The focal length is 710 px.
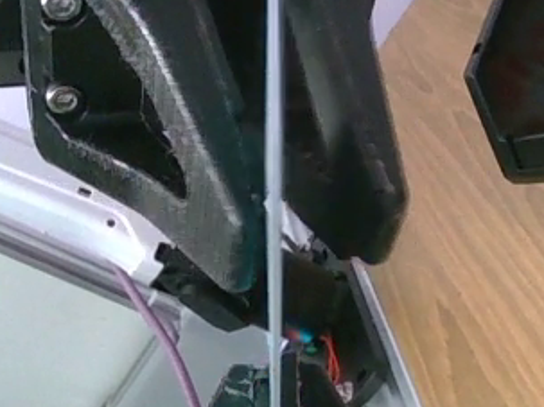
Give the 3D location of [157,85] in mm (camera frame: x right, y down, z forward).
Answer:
(-17, -17, 101)

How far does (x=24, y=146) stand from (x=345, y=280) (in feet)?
0.82

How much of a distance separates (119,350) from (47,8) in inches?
33.80

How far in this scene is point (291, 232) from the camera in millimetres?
635

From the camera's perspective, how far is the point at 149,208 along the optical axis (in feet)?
0.39

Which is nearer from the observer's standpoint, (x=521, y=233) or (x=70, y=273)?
(x=521, y=233)

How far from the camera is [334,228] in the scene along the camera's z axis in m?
0.11

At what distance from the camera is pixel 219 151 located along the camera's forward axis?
0.309 ft

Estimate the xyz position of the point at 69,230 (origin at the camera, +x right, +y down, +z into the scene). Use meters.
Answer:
(-0.134, 0.017, 0.466)

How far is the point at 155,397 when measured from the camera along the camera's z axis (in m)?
0.85

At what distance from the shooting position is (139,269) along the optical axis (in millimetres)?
474

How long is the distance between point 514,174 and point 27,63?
0.997ft

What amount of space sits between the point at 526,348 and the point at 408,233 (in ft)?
0.52

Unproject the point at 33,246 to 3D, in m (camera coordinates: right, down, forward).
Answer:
(-0.269, 0.047, 0.794)

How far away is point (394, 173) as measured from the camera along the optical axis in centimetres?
9.9

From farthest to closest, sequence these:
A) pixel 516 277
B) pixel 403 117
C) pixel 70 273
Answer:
1. pixel 70 273
2. pixel 403 117
3. pixel 516 277

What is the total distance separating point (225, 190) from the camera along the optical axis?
0.09m

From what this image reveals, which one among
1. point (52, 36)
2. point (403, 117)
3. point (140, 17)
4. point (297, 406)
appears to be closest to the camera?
point (297, 406)

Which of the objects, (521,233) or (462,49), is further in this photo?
(462,49)

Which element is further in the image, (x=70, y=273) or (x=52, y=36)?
(x=70, y=273)

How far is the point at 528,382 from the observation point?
1.167 feet

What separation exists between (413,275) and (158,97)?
0.40 m

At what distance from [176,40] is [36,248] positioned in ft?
2.44
